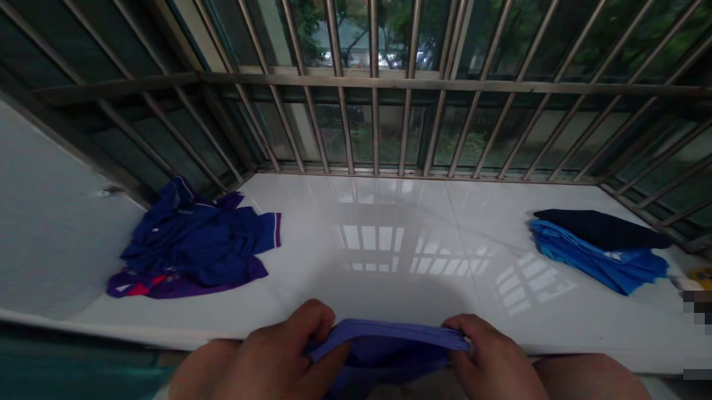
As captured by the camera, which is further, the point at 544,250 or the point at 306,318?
the point at 544,250

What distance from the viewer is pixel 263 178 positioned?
1.007 m

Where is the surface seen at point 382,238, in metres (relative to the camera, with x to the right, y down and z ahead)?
(0.175, 0.308, 1.350)

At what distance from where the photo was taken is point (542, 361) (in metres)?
0.474

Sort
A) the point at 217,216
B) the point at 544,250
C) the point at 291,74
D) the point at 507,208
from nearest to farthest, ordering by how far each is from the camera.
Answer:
the point at 544,250 → the point at 291,74 → the point at 217,216 → the point at 507,208

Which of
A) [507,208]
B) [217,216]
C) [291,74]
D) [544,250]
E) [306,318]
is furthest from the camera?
[507,208]

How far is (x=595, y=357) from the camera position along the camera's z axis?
1.394 ft

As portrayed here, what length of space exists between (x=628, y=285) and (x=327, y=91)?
1.038 m

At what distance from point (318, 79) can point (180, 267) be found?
2.402 ft

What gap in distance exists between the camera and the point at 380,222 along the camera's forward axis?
124.3 cm

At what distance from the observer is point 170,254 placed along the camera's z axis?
630 mm

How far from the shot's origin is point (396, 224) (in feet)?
4.066

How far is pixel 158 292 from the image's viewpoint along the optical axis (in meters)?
0.576

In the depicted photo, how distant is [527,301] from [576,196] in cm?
129.4

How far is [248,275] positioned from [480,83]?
35.02 inches

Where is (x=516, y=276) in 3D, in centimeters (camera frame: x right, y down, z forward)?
(131.0, 82.9, 163.6)

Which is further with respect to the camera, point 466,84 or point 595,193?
point 595,193

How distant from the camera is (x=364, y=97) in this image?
0.759 metres

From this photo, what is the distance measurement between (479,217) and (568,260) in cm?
49.4

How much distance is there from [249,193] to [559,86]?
3.936 feet

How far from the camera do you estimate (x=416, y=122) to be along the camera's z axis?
2.585ft

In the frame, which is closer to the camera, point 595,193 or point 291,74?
point 291,74

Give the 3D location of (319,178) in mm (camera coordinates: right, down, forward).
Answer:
(-145, -119, 992)
